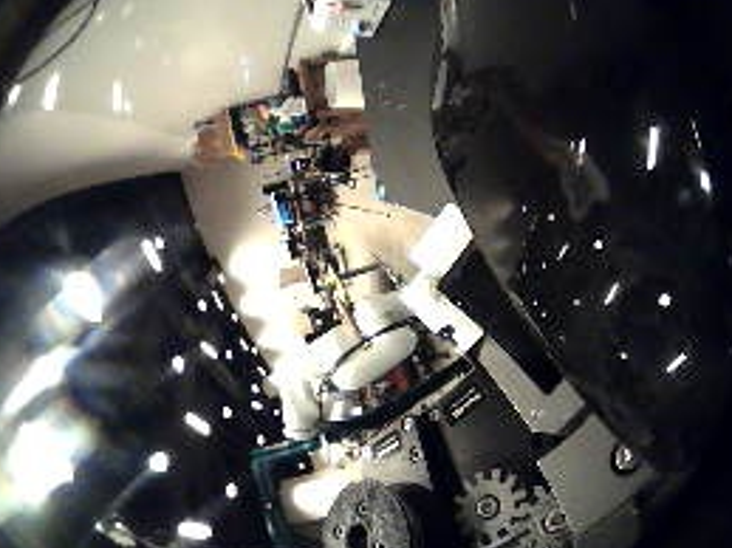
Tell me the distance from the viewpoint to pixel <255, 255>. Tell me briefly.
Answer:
From where the picture was taken, pixel <255, 255> is about 5.42 m away.
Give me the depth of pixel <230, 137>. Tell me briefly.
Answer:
Seen from the camera, pixel <230, 137> lies at a depth of 1.59 m.
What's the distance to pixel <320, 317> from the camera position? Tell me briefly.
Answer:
The distance from the camera to pixel <320, 317> is 2.63 m.
